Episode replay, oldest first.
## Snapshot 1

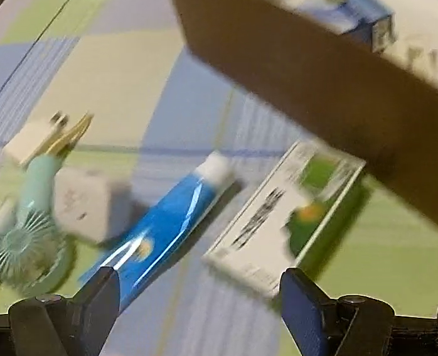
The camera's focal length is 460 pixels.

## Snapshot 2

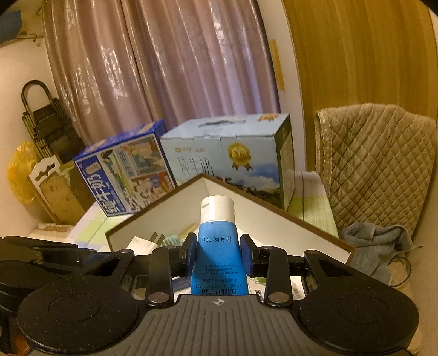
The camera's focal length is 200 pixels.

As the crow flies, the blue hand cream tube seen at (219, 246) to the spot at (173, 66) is 138.3 cm.
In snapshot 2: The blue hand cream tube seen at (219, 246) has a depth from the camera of 12.3 cm.
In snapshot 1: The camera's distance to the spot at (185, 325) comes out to 29.5 cm.
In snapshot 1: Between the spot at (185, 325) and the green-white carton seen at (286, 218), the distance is 9.5 cm.
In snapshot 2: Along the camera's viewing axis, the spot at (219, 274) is 11.2 cm out.
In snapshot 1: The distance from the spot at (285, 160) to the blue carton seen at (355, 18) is 16.0 cm.
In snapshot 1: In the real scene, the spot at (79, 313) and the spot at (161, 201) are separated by 24.4 cm, point to point.
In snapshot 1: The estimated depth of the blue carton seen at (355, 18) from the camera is 38.6 cm.
